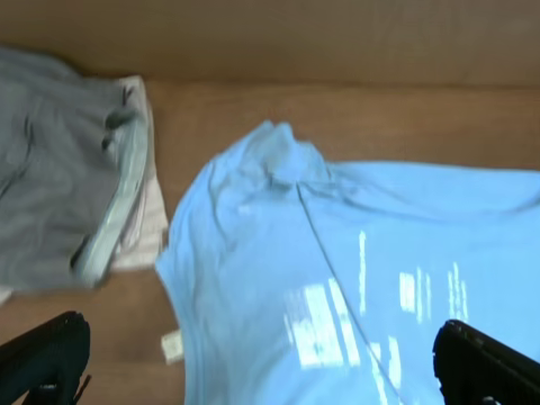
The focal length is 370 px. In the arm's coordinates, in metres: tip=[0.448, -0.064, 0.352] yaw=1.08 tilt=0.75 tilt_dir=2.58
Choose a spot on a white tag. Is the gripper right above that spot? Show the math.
White tag: at (171, 341)
Where the gripper would land: (241, 318)
Error right in the picture ≈ -0.082 m
Error up in the picture ≈ -0.028 m
Picture right, in the arm's axes = (cos(yaw), sin(yaw)) = (cos(1.08), sin(1.08)) = (0.471, 0.882)
Picture up, in the arm's axes = (-sin(yaw), cos(yaw)) = (-0.882, 0.471)
Move = error right · picture right + error up · picture up = -0.082 · (0.471, 0.882) + (-0.028) · (-0.882, 0.471) = (-0.014, -0.086) m
Goal = tip + move = (0.448, -0.064) + (-0.014, -0.086) = (0.434, -0.150) m
Length of the move = √((-0.014)² + (-0.086)²) = 0.087 m
Lined up (within 0.02 m)? 0.087 ≥ 0.02, so no
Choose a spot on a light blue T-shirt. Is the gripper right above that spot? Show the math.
Light blue T-shirt: at (326, 258)
Where the gripper would land: (241, 318)
Error right in the picture ≈ 0.106 m
Error up in the picture ≈ 0.075 m
Picture right, in the arm's axes = (cos(yaw), sin(yaw)) = (cos(1.08), sin(1.08)) = (0.471, 0.882)
Picture up, in the arm's axes = (-sin(yaw), cos(yaw)) = (-0.882, 0.471)
Move = error right · picture right + error up · picture up = 0.106 · (0.471, 0.882) + 0.075 · (-0.882, 0.471) = (-0.016, 0.129) m
Goal = tip + move = (0.448, -0.064) + (-0.016, 0.129) = (0.432, 0.065) m
Length of the move = √((-0.016)² + 0.129²) = 0.130 m
Lined up (within 0.02 m)? 0.130 ≥ 0.02, so no
